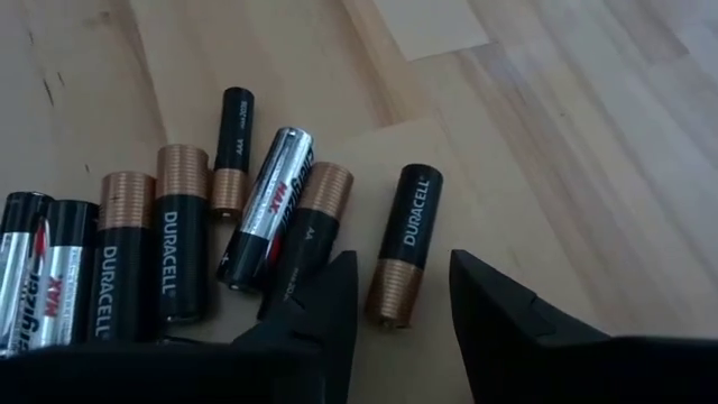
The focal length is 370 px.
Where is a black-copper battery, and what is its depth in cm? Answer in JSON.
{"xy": [230, 181], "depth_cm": 10.7}
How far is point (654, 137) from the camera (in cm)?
14.7
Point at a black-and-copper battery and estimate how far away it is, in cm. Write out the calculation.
Location: (415, 207)
Opposite edges: (384, 325), (427, 166)
Span in pixels = √((427 - 384)² + (325 - 166)²) = 165 px
Real span ≈ 4.9 cm
Depth = focal length × real span / span in pixels = 370 × 4.9 / 165 = 11.0 cm
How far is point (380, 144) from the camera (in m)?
0.13
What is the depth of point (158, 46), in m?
0.13
